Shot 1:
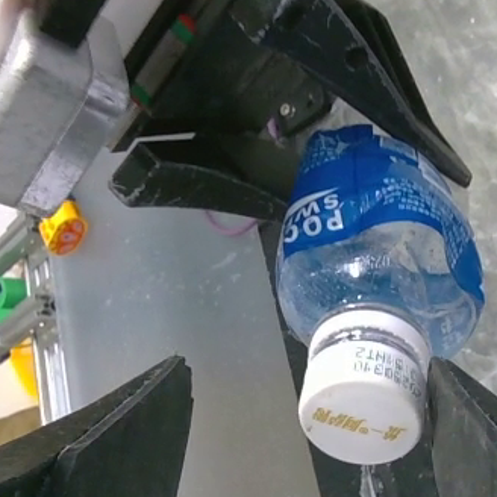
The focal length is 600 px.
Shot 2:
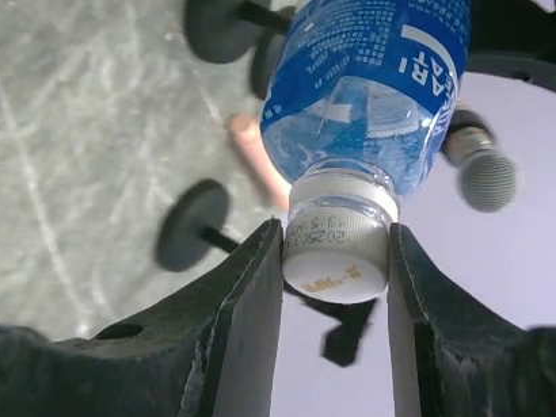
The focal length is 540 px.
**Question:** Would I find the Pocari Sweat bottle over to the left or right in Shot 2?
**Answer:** right

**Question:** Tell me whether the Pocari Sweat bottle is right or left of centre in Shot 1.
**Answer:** right

